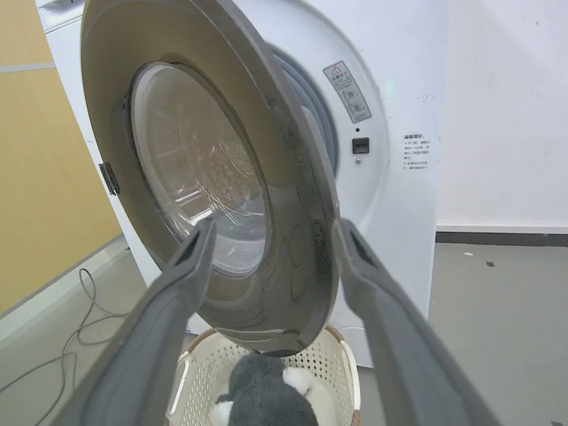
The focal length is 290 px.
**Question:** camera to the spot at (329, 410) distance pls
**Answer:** About 51.9cm

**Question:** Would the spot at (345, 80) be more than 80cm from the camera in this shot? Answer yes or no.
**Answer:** No

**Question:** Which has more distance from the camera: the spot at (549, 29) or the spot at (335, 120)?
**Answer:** The spot at (549, 29)

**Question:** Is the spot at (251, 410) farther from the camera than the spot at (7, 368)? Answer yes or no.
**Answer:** No

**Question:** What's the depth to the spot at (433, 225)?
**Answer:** About 40.9cm

